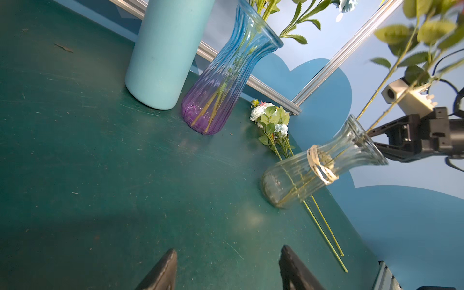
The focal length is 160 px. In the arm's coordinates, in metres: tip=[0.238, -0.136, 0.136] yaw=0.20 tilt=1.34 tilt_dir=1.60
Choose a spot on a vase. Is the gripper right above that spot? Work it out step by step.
Vase: pixel (210, 100)
Where the gripper would land: (158, 285)
Gap right in the picture: about -0.006 m (measured parallel to the ground, though from here the point appears right of the landing spot)
Gap up in the picture: about 0.257 m
Picture right, in the arm's axes = (cos(yaw), sin(yaw)) = (cos(0.20), sin(0.20)) = (0.980, 0.199)
Picture up, in the arm's axes = (-sin(yaw), cos(yaw)) = (-0.199, 0.980)
Move = gap right * picture right + gap up * picture up = -0.006 * (0.980, 0.199) + 0.257 * (-0.199, 0.980) = (-0.057, 0.251) m
Target = tip + move = (0.238, -0.136) + (-0.057, 0.251) = (0.181, 0.115) m
Distance to move = sqrt((-0.057)^2 + 0.251^2) = 0.257 m
Lined up (within 0.02 m)? 0.257 >= 0.02, so no
